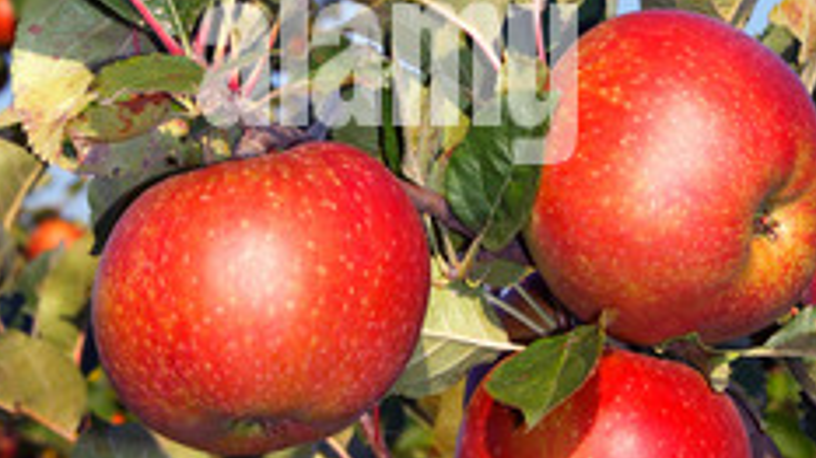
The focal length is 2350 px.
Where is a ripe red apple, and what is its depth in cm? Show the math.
Pixel: (260, 298)
Opposite edges: (106, 372), (418, 218)
Apparent span = √((418 - 106)² + (372 - 218)²) = 348 px
True span ≈ 7.8 cm
Distance from the camera = focal length · true span / apparent span = 2350 · 7.8 / 348 = 52.7 cm
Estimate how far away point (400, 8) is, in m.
0.55
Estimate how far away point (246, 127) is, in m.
0.55
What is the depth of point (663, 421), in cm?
56.1
